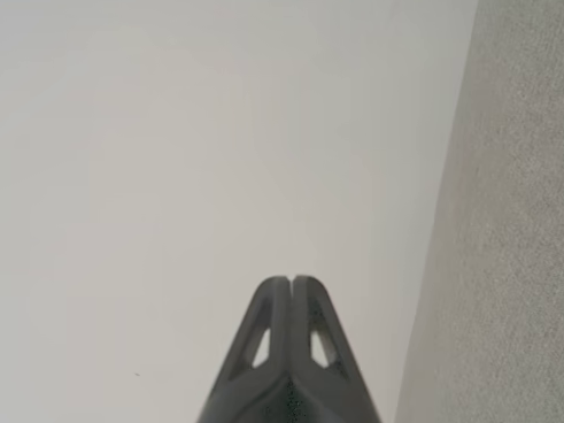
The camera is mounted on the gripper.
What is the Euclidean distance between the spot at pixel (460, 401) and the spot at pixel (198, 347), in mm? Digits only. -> 466
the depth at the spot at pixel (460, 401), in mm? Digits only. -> 368
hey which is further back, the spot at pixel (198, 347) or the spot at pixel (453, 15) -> spot at pixel (198, 347)
